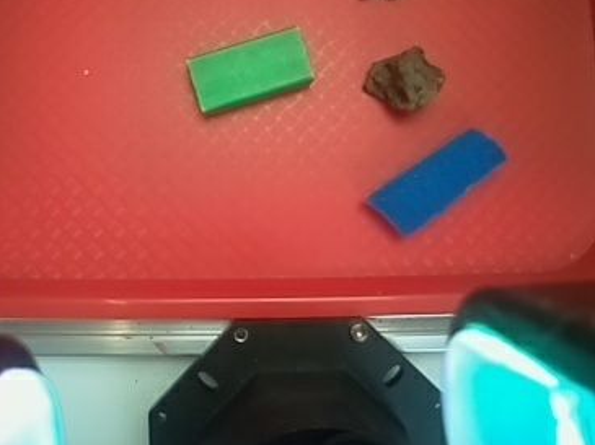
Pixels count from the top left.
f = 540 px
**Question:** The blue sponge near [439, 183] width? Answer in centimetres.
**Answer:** 2.9 centimetres

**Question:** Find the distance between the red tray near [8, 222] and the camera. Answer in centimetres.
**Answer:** 29.1 centimetres

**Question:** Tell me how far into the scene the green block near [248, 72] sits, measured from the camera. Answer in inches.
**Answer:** 11.4 inches

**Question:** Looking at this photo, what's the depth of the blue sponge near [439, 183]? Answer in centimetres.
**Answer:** 28.9 centimetres

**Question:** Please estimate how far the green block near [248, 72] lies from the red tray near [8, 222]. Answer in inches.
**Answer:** 6.1 inches

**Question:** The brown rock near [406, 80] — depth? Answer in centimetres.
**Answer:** 27.5 centimetres

